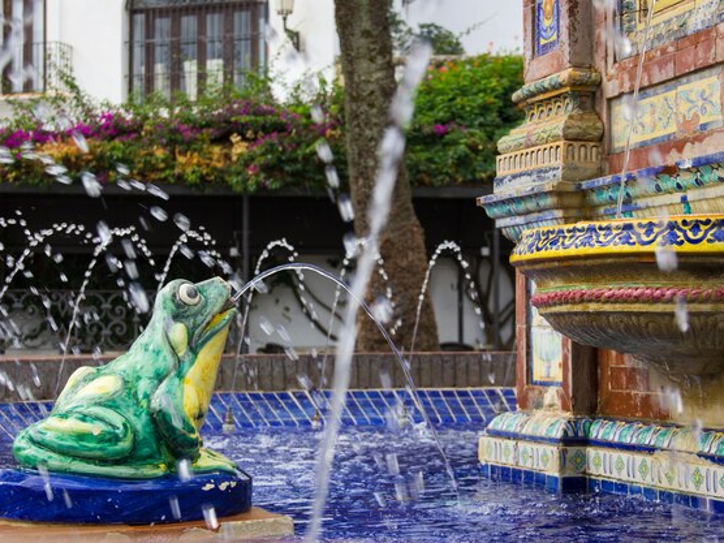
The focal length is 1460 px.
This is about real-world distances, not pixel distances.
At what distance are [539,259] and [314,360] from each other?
15.4ft

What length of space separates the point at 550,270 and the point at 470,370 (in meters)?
5.03

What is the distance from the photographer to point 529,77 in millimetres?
7337

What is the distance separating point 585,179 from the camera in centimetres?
687

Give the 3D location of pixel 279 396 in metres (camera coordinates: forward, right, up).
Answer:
(10.20, -0.58, -0.88)

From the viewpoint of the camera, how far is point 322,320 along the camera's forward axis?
66.1 feet

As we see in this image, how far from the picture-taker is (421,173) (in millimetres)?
17602

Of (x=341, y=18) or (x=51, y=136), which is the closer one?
(x=341, y=18)

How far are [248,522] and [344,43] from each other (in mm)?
8822

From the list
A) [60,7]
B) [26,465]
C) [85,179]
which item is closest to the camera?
[26,465]

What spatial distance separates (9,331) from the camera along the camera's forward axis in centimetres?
1858

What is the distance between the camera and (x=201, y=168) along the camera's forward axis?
56.5ft

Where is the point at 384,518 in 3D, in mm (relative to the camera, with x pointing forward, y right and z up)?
(5548, 87, -943)

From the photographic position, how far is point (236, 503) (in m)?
4.95

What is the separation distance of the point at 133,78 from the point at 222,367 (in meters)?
15.7

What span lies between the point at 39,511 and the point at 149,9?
21.1m

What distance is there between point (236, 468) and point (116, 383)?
51 cm

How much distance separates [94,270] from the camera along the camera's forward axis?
751 inches

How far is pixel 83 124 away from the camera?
18279mm

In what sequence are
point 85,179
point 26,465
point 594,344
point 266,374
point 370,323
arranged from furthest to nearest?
1. point 85,179
2. point 370,323
3. point 266,374
4. point 594,344
5. point 26,465

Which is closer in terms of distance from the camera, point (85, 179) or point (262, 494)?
point (262, 494)

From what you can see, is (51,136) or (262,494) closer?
(262,494)

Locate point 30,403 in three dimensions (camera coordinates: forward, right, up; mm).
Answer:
(9347, -2133, -846)
